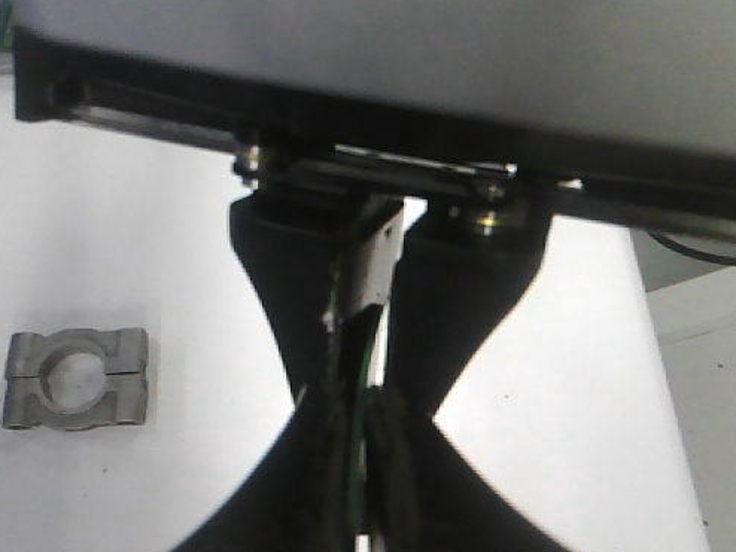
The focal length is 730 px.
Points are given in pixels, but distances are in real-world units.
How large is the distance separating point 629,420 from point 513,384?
4.9cm

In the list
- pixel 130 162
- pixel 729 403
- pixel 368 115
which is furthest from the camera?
pixel 729 403

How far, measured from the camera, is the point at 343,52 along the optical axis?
0.10 meters

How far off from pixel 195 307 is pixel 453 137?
222 mm

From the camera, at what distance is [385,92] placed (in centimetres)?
10.2

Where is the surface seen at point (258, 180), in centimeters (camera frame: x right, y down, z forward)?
(-2.0, -1.7, 13.0)

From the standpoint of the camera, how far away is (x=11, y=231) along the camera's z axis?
32.0 cm

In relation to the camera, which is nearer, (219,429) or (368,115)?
(368,115)

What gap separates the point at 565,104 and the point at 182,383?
236mm

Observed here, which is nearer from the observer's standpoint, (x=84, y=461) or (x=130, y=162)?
(x=84, y=461)

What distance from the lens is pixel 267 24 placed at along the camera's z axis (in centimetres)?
9.6

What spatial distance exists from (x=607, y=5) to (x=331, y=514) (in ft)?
0.22

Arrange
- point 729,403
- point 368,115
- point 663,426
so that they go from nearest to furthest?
1. point 368,115
2. point 663,426
3. point 729,403

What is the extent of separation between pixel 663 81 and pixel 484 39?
2.3 centimetres

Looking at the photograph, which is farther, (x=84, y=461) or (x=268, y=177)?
(x=84, y=461)

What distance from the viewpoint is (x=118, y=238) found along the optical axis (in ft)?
1.06

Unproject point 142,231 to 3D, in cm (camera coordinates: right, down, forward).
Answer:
(-10.1, -2.0, 32.4)

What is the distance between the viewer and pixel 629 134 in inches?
3.93

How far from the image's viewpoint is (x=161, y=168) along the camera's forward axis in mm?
336

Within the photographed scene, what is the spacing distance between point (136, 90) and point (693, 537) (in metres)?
0.27

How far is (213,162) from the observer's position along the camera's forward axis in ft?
1.11

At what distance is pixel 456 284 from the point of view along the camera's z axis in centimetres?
12.7

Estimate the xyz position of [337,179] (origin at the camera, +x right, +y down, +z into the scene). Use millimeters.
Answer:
(-5, -17, 129)
